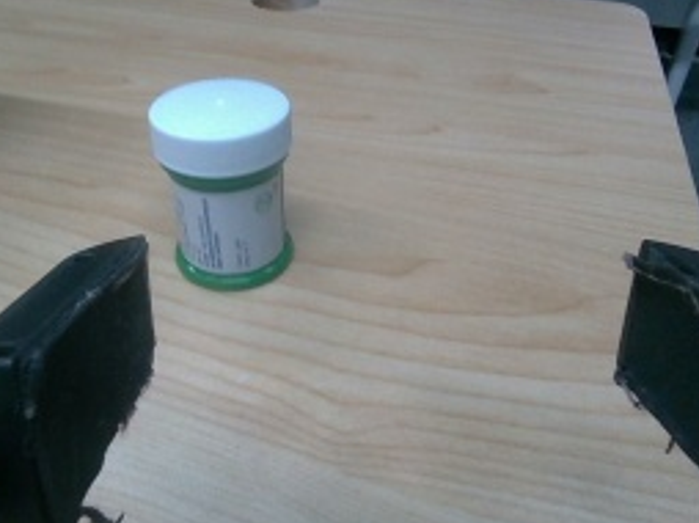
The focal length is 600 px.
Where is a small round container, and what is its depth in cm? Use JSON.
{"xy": [218, 119], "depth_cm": 16.4}
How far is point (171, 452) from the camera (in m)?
0.143
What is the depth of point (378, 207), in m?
0.226
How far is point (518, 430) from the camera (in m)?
0.149
